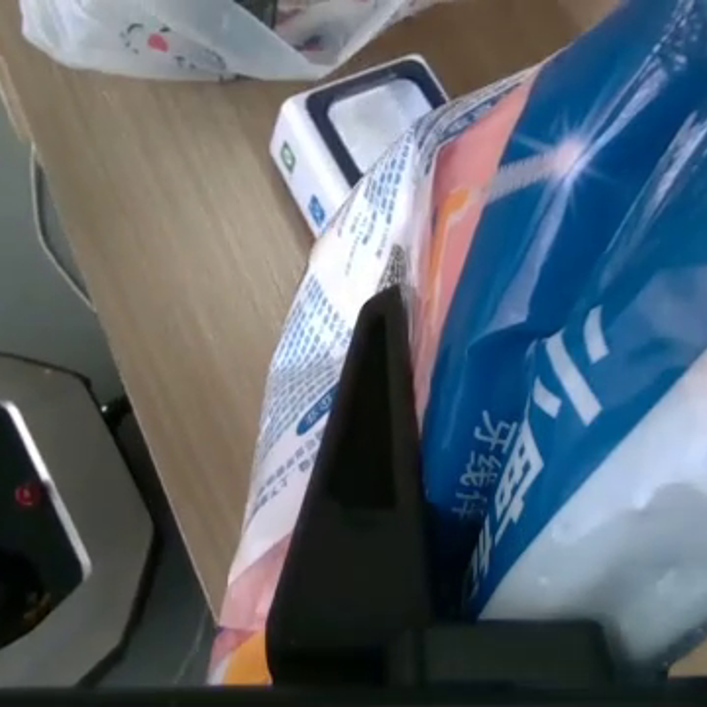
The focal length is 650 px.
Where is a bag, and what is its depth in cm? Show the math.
Pixel: (215, 40)
Endpoints: (28, 40), (368, 40)
Size in pixels = 368 - 28 = 340 px
Physical size ≈ 24.0 cm
Depth = focal length × physical size / size in pixels = 650 × 24.0 / 340 = 45.9 cm
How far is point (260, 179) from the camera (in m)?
0.463
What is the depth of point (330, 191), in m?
0.405
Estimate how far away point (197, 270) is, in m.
0.426
